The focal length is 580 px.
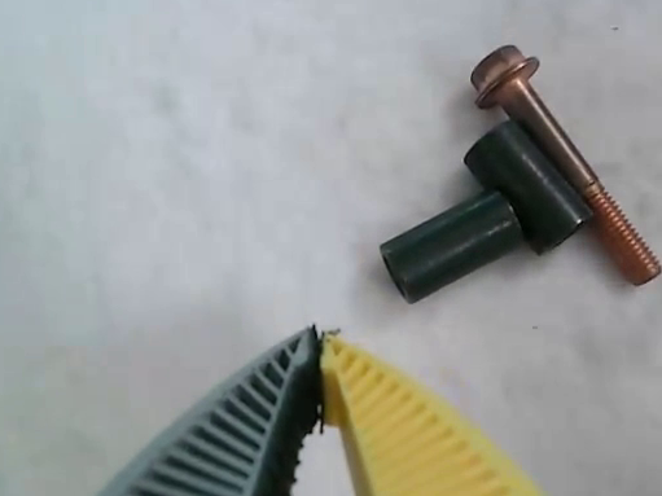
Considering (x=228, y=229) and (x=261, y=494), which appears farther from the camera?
(x=228, y=229)

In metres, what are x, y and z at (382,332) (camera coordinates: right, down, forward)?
(0.015, 0.025, 0.173)

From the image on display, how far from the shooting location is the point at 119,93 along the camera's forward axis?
20.3cm

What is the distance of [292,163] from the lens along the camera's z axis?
190 millimetres

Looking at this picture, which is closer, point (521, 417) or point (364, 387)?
point (364, 387)

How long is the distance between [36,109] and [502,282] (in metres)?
0.165

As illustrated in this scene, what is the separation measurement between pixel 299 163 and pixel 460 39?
0.222 feet

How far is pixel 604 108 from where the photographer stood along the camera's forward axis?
0.593 ft

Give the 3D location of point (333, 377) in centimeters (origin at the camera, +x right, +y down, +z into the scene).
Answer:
(0.1, 2.7, 12.1)

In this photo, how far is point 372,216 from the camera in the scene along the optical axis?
0.181 meters

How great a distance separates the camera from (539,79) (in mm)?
185

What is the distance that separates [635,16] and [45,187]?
201 mm

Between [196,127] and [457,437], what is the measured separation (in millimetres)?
138

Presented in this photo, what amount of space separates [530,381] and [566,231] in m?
0.043

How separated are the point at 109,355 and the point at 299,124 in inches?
3.66

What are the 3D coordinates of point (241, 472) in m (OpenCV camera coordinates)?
(-0.014, 0.035, 0.093)

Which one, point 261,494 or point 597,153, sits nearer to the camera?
point 261,494

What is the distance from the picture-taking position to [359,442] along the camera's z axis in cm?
10.1

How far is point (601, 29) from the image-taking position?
18.7 cm

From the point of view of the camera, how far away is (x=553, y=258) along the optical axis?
0.562 feet

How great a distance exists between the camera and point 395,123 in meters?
0.189
